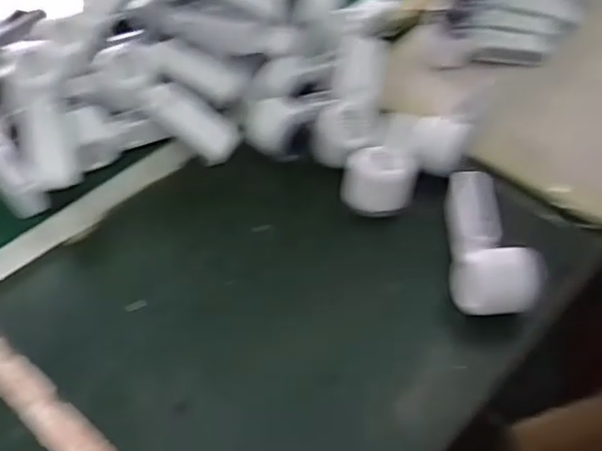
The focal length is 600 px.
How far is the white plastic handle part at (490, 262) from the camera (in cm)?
56.6
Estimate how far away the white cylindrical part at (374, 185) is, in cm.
62.3
